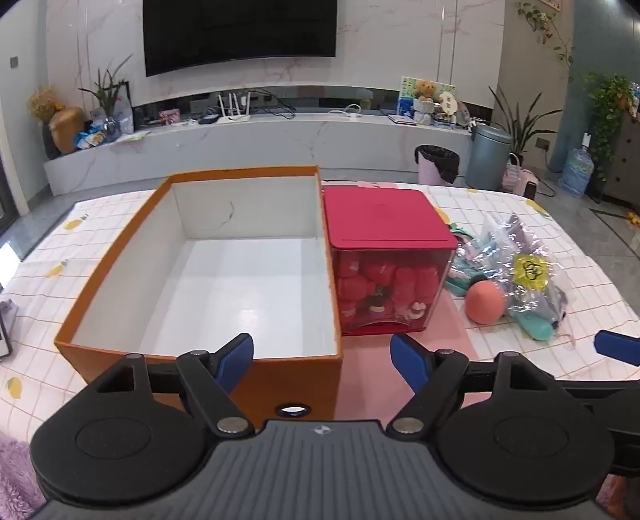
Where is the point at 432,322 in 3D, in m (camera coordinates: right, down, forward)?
(0.130, 0.065, 0.326)

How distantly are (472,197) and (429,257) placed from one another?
1.372ft

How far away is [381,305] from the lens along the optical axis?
0.290 metres

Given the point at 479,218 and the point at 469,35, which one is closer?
the point at 479,218

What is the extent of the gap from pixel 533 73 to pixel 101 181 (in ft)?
10.687

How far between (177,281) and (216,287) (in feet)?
0.189

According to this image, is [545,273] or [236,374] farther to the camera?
[545,273]

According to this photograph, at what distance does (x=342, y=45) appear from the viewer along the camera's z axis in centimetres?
144.3

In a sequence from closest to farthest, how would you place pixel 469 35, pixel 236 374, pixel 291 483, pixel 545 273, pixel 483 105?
pixel 291 483, pixel 236 374, pixel 545 273, pixel 469 35, pixel 483 105

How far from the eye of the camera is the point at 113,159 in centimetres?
154.6

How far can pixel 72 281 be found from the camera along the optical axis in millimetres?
347

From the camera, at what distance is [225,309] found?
0.328 meters

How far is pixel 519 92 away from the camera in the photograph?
5.122 feet

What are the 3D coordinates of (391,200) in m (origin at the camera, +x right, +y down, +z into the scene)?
(0.075, -0.070, 0.305)

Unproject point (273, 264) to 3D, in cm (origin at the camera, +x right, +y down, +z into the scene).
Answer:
(-6.2, -0.2, 39.0)

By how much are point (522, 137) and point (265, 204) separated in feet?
6.861

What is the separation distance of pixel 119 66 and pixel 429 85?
2093 millimetres

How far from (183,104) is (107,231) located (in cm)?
162.7

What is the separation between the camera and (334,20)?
1.264 meters

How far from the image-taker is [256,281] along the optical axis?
0.366 m

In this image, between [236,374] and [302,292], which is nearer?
[236,374]

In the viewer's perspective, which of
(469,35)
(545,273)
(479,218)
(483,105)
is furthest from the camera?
(483,105)

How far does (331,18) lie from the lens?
125.6 centimetres
